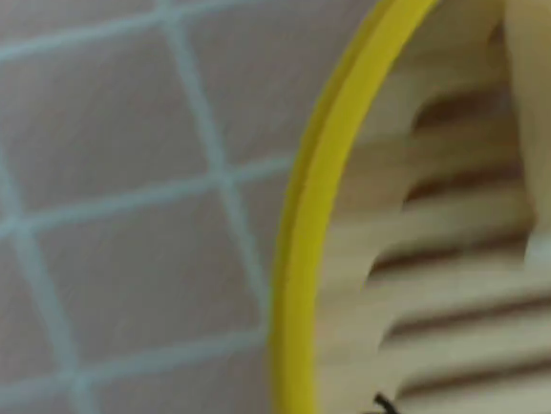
<question>Which one is closer up, the spot at (96, 3) or the spot at (475, 56)?
A: the spot at (475, 56)
B: the spot at (96, 3)</question>
<answer>A</answer>
<question>Estimate the depth separation of the spot at (178, 61) relative to the spot at (488, 358).</question>
<answer>2.6 centimetres</answer>
<question>camera to the spot at (40, 163) distance pls
A: 13.2 centimetres
B: 19.0 centimetres</question>
<answer>B</answer>
<question>Please tell me the depth of the spot at (72, 272) as seen from the camera.
A: 12.5 centimetres
B: 29.1 centimetres
C: 19.1 centimetres</question>
<answer>C</answer>
<question>Estimate the distance between the camera and the spot at (482, 71).
A: 5.4 centimetres
B: 16.1 centimetres
C: 9.3 centimetres</question>
<answer>B</answer>
<question>Report the point-to-point distance between the spot at (96, 3) and the spot at (488, 358).
A: 42.9 centimetres
B: 27.3 centimetres
C: 11.0 centimetres
D: 17.3 centimetres</question>
<answer>C</answer>
<question>Please estimate how far the spot at (178, 61) lies from the spot at (72, 272).
A: 10.9 centimetres
B: 7.5 centimetres
C: 15.8 centimetres
D: 5.2 centimetres</question>
<answer>D</answer>
